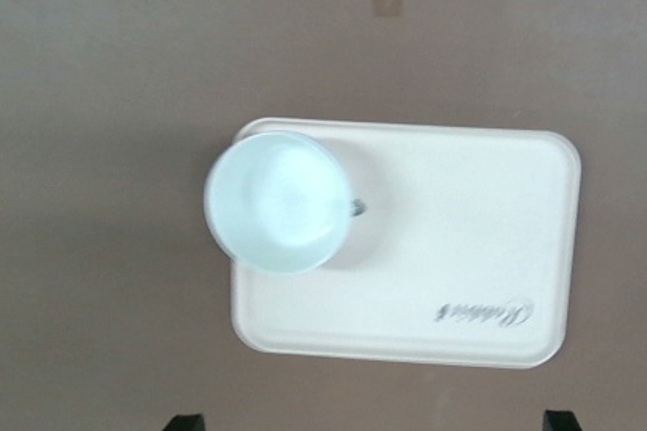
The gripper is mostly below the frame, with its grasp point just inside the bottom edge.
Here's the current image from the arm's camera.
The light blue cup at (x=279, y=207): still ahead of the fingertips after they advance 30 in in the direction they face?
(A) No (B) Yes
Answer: (A)
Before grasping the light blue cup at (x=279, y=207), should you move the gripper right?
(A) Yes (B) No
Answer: (B)
